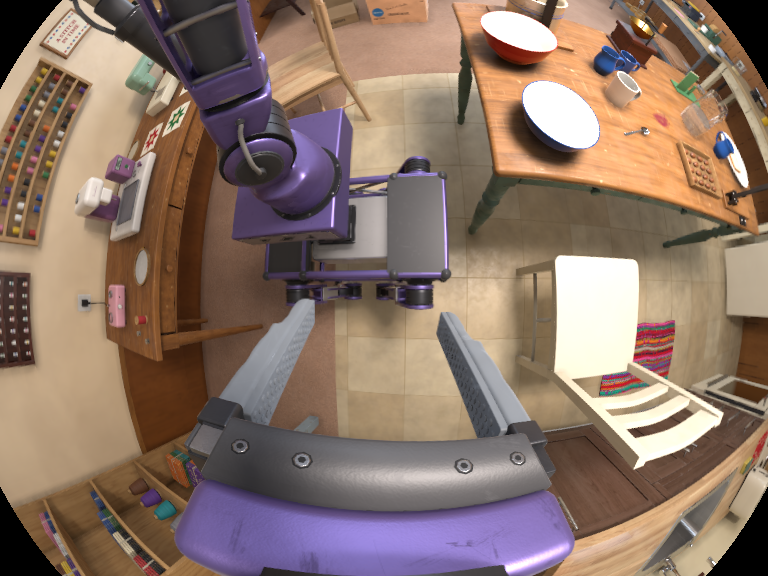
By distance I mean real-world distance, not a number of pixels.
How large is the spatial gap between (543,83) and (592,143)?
183 mm

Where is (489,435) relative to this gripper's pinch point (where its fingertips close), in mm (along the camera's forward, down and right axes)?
(-90, 33, 42)

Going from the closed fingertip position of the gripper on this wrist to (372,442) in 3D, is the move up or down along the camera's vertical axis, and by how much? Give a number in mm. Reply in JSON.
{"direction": "down", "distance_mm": 18}

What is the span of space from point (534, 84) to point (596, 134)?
0.594ft

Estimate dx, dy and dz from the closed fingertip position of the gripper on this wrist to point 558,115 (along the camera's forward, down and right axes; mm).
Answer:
(277, -448, 438)

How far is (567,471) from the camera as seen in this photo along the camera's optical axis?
0.68m

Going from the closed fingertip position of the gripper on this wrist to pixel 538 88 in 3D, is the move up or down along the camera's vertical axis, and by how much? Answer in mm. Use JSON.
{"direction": "up", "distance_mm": 487}

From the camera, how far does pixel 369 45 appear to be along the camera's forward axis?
1391 millimetres

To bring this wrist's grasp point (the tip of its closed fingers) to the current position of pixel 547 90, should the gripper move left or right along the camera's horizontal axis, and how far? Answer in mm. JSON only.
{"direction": "right", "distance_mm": 395}

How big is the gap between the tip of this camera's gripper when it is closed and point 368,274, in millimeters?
593

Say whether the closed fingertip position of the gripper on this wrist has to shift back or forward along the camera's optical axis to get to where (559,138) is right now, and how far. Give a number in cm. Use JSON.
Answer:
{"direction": "forward", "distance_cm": 28.4}

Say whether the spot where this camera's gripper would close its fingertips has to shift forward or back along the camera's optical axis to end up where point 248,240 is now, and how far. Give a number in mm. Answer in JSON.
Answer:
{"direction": "forward", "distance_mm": 322}

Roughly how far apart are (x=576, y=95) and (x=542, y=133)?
19.3 centimetres

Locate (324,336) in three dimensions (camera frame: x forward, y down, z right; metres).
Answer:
(1.369, 0.262, -0.322)

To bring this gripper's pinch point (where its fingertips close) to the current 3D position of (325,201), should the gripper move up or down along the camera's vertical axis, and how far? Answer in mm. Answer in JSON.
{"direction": "up", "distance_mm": 172}

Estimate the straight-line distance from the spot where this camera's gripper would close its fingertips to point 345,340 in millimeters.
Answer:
1223

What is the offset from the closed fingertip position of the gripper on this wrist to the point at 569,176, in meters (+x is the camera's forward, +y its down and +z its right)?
(0.285, -0.275, 0.429)

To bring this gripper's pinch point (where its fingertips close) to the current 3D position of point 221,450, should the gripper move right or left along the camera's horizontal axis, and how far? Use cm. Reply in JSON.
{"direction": "left", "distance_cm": 3.3}

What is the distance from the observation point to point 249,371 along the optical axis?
86 millimetres

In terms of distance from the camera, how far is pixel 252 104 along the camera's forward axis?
0.20m
